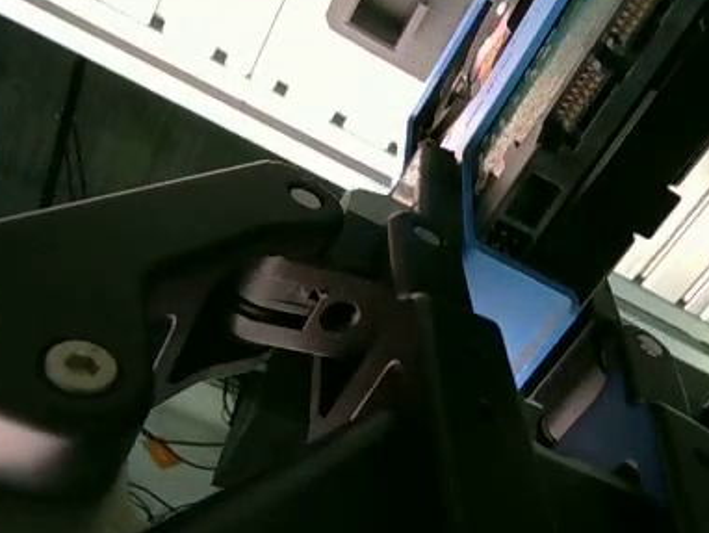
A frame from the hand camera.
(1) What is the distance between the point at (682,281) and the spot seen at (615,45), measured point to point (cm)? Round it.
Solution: 43 cm
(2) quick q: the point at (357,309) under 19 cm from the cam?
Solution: Yes
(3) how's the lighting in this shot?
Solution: uneven, with dark shadows and bright whites
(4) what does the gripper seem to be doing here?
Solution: reaching for or holding a blue-framed part
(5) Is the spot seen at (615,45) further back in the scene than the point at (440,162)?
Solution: No
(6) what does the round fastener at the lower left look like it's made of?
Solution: metal
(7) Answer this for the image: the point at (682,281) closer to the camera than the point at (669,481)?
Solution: No
